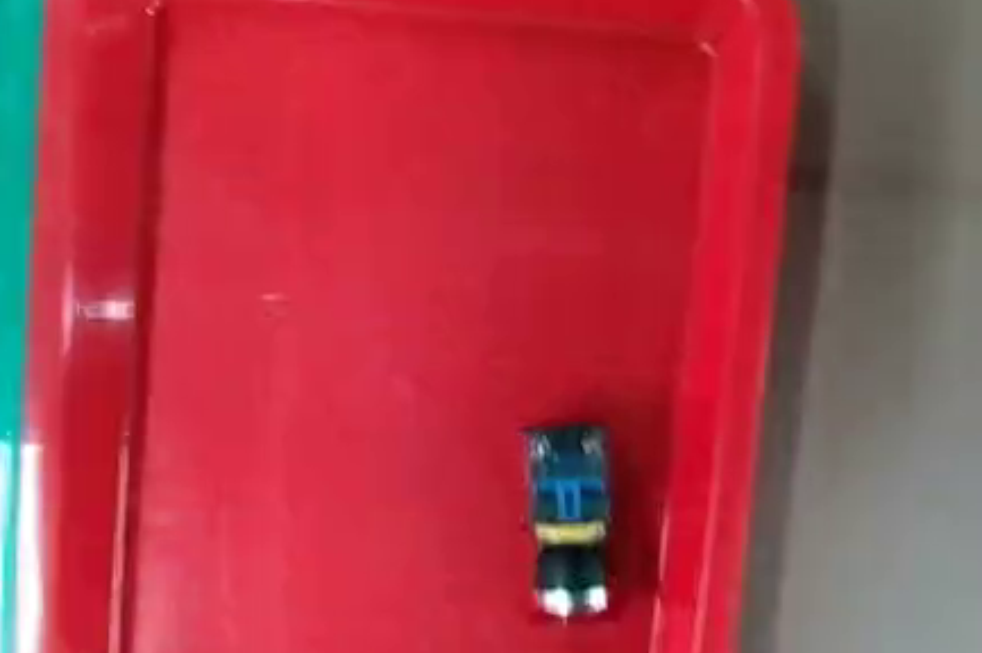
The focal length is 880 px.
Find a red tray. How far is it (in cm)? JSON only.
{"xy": [407, 187], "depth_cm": 33.7}
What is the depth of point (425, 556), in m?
0.35
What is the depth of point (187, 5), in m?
0.33
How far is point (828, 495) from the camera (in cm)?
34.8
